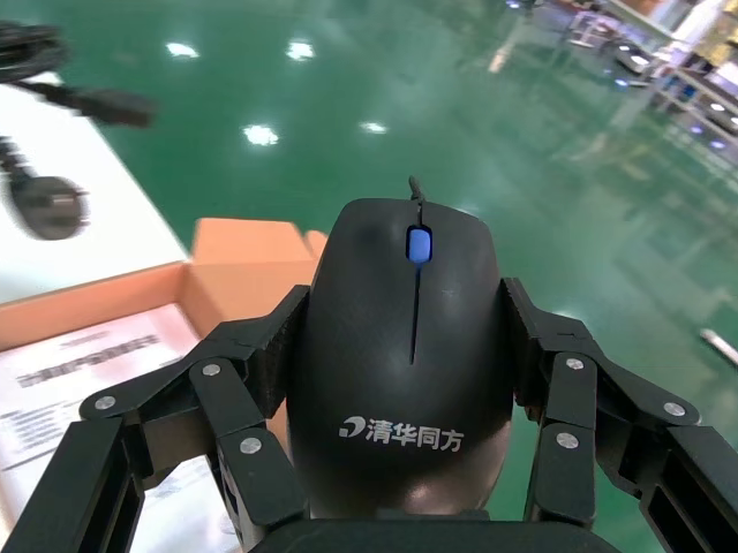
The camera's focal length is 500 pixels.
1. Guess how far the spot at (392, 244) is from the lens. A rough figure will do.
0.14m
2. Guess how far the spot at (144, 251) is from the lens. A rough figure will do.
0.52m
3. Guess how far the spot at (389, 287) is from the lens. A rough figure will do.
0.13m
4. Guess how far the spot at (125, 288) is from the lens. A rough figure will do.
0.42m
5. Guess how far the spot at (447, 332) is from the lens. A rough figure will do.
0.13m
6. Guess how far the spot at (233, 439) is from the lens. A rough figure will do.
0.09m
